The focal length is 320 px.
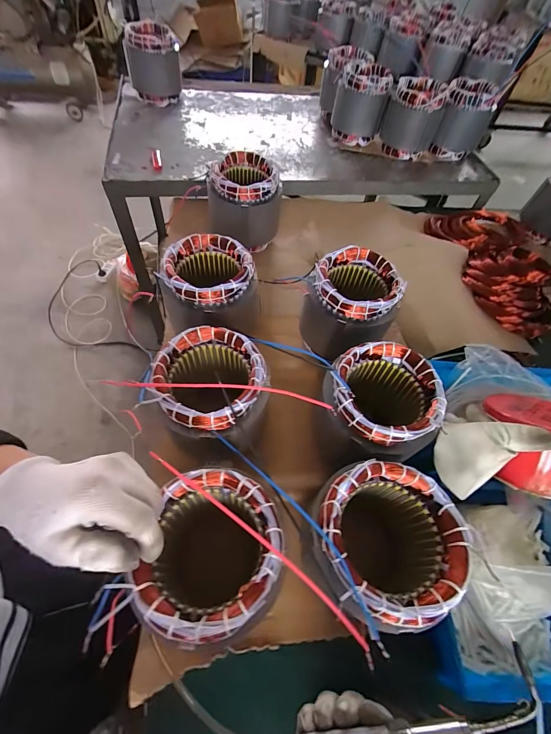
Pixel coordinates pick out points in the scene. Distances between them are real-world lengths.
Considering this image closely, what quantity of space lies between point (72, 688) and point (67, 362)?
1.280m

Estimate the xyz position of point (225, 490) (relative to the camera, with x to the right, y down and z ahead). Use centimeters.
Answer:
(-5.4, 13.4, 35.1)

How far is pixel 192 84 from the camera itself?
1.241m

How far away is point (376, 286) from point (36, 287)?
183.2 centimetres

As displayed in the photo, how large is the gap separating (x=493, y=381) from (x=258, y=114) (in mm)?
1203

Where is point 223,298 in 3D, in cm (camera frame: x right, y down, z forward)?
(-7.8, -10.5, 48.9)

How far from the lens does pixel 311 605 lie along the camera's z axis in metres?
0.404

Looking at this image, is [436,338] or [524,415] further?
[436,338]

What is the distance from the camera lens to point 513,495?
1.324 ft

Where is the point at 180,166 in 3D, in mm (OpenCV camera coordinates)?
(-257, -542, 873)

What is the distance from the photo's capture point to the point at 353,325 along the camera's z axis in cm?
50.6

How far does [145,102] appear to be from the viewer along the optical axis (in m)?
1.052

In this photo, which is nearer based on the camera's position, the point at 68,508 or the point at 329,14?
the point at 68,508

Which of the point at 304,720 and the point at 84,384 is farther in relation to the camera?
the point at 84,384

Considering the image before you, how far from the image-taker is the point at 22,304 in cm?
162.6

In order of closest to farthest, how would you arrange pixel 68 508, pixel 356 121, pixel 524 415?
pixel 68 508 → pixel 524 415 → pixel 356 121

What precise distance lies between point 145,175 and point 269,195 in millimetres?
401

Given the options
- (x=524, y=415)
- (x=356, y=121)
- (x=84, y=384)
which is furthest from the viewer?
(x=84, y=384)

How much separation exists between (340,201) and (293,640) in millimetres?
1012

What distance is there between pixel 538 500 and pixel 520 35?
2.083 metres

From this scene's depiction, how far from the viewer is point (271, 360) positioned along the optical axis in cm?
61.3

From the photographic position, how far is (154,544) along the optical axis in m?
0.231

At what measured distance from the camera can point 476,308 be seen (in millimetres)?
700
